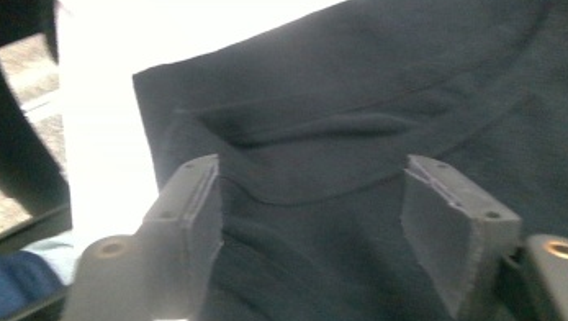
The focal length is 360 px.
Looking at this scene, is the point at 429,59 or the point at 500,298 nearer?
the point at 500,298

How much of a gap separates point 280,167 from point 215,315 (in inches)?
2.64

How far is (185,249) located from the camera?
7.1 centimetres

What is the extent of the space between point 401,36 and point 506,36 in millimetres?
55

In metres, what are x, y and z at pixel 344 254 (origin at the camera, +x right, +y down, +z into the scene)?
(0.023, 0.037, 0.139)

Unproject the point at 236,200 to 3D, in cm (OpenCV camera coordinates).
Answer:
(-2.1, 1.7, 15.4)

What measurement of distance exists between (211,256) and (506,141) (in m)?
0.140

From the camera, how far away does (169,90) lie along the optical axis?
7.57 inches

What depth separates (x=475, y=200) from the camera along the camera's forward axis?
0.248 feet

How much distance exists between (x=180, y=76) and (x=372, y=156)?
0.374ft

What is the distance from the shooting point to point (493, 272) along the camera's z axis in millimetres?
69

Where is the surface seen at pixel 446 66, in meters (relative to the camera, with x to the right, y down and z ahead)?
(0.085, -0.049, 0.186)

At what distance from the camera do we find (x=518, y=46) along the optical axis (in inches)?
7.44

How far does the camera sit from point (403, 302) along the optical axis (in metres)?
0.128

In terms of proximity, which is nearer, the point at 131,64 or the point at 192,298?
the point at 192,298

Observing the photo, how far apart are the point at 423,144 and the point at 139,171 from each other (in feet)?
0.436

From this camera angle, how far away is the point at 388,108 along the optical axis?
0.175m

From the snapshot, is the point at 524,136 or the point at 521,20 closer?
the point at 524,136

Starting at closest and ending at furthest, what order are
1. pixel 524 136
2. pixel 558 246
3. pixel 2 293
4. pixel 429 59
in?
pixel 558 246
pixel 524 136
pixel 429 59
pixel 2 293

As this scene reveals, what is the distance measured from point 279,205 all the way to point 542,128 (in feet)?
0.406

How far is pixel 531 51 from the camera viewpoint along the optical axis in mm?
186

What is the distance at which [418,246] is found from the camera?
0.091 m

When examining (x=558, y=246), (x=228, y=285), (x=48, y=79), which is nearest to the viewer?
(x=558, y=246)
